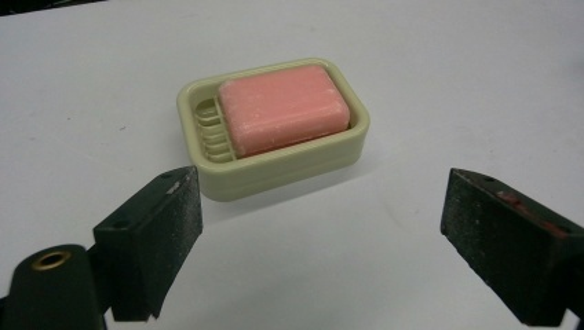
How far does the camera sit from the cream soap dish at x=276, y=168? No need to be exact. Answer: ~7 inches
i need the depth for point x=463, y=39
No need to be exact. Answer: ~13 inches
Is point x=334, y=129 less than 10 inches out from the lens? Answer: yes
Point x=463, y=39 and point x=334, y=129: distance? No need to be exact. Answer: ~9 inches
Estimate the camera's range to point x=329, y=231. No need to be exact. Answer: ~8 inches
How distant is point x=553, y=202 from the cream soap dish at x=276, y=168? No need to be exact. Answer: ~8 inches
For this image, determine the depth of point x=274, y=109. No need to be exact. Answer: ~7 inches
